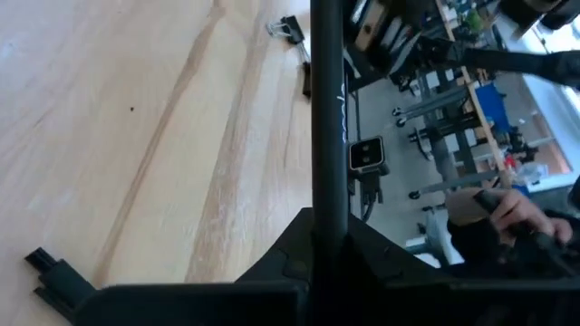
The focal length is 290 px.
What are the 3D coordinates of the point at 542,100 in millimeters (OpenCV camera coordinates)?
(3575, -944, 4147)

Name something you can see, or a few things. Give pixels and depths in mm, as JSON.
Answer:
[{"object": "black pen", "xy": [60, 281], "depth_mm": 122}]

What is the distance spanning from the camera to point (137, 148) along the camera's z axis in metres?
0.168

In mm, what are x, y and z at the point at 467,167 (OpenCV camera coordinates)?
(2214, 13, 3690)

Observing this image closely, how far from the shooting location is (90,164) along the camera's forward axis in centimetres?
14.6

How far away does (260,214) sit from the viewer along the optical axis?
0.233 meters

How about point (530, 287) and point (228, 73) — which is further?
point (228, 73)

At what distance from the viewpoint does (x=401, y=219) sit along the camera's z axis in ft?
10.117

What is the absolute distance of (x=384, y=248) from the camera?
73 millimetres

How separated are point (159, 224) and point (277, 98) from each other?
184mm

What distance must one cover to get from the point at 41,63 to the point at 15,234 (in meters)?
0.082

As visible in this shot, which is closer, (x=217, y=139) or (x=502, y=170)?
(x=217, y=139)

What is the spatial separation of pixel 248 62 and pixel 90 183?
18.6 cm

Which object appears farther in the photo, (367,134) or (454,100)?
(454,100)

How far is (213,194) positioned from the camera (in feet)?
0.664

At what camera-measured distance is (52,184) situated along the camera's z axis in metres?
0.131

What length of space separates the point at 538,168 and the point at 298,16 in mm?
4004

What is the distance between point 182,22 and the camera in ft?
0.744
